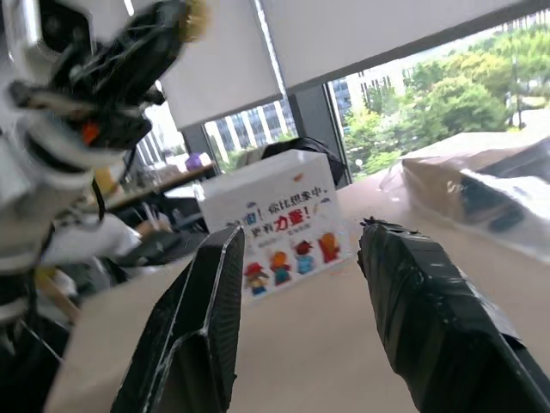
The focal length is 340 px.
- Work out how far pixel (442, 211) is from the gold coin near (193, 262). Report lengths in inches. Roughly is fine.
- no gold coin in view
- What's the distance from my viewpoint to the white box? Report lengths in inches. Roughly is fine.
- 14 inches
- If I'm looking through this camera, how far away is pixel (232, 295)? Report lengths in inches. Roughly is fine.
- 3 inches
